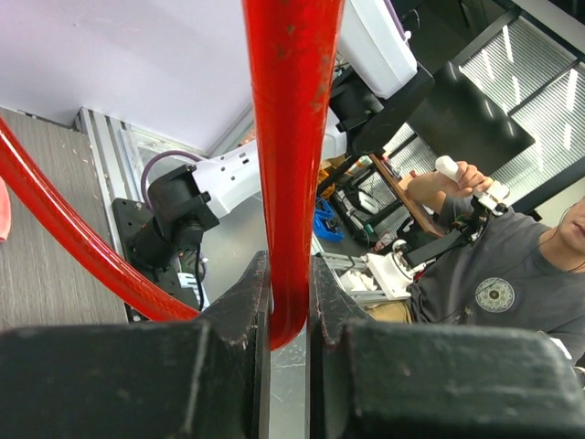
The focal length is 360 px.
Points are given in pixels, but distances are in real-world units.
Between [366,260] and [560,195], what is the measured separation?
10.642ft

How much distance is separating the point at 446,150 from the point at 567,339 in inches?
126.19

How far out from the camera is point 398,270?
1.044 metres

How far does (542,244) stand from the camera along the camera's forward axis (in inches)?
37.36

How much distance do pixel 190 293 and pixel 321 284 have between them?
0.461m

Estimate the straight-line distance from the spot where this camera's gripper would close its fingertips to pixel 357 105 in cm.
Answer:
33.5

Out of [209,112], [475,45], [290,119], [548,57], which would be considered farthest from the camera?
[475,45]

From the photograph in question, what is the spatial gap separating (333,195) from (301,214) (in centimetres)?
396.7

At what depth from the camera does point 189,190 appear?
43.6cm

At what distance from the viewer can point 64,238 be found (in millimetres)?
137

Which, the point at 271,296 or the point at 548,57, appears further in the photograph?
the point at 548,57

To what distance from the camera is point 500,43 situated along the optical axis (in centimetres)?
376.5

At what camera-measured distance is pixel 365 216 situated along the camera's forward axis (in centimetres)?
408.2

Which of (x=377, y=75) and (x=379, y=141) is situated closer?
(x=377, y=75)

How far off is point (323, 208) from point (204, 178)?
3137 mm

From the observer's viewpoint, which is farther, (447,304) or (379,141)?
(447,304)

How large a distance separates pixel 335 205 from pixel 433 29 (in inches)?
92.37

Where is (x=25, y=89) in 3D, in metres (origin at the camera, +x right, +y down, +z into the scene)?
(-0.421, -0.207, 0.557)

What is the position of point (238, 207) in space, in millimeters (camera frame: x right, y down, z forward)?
(-121, -31, 798)

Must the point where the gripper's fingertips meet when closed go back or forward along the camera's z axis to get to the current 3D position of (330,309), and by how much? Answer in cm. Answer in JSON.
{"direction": "back", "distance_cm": 6.2}

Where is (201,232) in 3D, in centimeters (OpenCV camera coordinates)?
(-11.2, 1.5, 44.2)

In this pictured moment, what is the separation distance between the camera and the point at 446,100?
152.77 inches

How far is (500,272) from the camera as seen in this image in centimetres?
99.4

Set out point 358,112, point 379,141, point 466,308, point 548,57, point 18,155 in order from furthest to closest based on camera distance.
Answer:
point 548,57 → point 466,308 → point 379,141 → point 358,112 → point 18,155

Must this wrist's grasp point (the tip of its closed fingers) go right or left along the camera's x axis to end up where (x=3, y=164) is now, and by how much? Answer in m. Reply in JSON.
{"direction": "left", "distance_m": 0.101}

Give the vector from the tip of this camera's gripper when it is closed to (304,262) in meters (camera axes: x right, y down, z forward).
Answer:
(0.006, -0.005, -0.047)

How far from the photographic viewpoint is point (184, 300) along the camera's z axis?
50.8 centimetres
